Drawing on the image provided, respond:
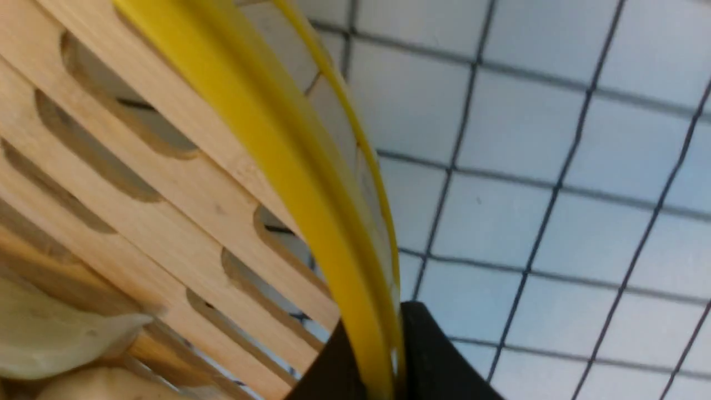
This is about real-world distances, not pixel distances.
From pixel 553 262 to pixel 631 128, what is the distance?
2.58 inches

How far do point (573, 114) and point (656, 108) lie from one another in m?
0.034

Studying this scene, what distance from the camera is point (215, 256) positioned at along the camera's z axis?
0.417ft

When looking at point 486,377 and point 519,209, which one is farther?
point 486,377

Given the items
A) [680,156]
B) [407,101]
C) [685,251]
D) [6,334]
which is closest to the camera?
[6,334]

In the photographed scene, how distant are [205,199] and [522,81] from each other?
5.13 inches

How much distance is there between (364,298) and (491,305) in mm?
175

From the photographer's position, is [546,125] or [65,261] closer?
[65,261]

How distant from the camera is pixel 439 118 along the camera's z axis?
19.4cm

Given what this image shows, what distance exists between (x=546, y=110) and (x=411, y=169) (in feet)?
0.188

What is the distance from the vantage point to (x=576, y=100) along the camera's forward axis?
0.198 m

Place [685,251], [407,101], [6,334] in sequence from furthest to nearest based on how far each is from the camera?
[685,251]
[407,101]
[6,334]

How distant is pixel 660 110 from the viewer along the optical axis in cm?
20.3

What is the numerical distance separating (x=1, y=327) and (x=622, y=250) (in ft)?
0.754

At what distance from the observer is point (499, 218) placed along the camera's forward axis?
215 millimetres

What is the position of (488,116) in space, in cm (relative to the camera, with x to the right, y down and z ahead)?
(4.8, -3.6, 19.6)

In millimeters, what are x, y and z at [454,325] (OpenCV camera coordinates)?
(42, 55, 238)

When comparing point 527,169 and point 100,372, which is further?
point 527,169

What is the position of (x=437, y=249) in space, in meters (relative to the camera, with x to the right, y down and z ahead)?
(0.031, 0.018, 0.219)

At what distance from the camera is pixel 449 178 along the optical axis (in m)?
0.206

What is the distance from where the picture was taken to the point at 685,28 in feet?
0.625

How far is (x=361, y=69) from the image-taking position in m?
0.184

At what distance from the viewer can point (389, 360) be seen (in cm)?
8.1
